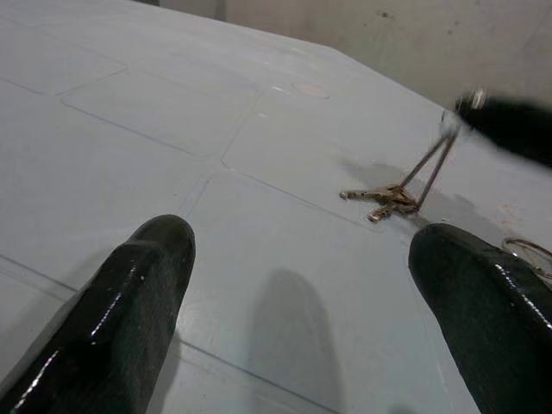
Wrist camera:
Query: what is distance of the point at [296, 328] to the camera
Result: 12.0 centimetres.
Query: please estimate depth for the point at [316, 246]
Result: 15.9 centimetres.
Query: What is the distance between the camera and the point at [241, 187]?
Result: 18.1 centimetres.
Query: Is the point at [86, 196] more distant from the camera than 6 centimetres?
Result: Yes.
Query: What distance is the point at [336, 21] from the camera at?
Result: 105.3 centimetres.
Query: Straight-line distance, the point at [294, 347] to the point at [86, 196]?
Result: 10.0 centimetres.
